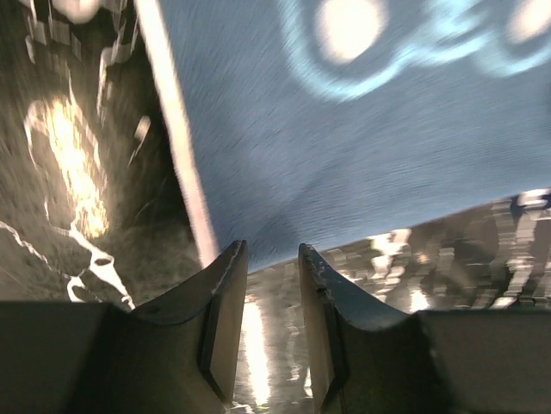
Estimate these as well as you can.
Length of the straight line joining point column 323, row 21 and point column 303, row 83 (inches)?
Answer: ~1.1 in.
Estimate the distance from the camera to point column 99, row 107. I need it in inches.
Answer: ~5.2 in.
depth of point column 323, row 21
I need it in inches.
Answer: ~5.7 in.
Is point column 166, row 167 farther from the camera than point column 265, row 237? (Y/N)
Answer: N.
Depth reading at point column 221, row 109 (inches)?
Answer: ~5.8 in.
Where along the depth axis is point column 516, row 156, counting from the camera (inches)?
Answer: ~8.1 in.
What depth does the camera see point column 303, row 83 at (inches)?
Answer: ~6.0 in.
In three-dimensional space, how far apart are point column 516, row 156 and point column 221, row 109 (inches)?
Answer: ~7.2 in.
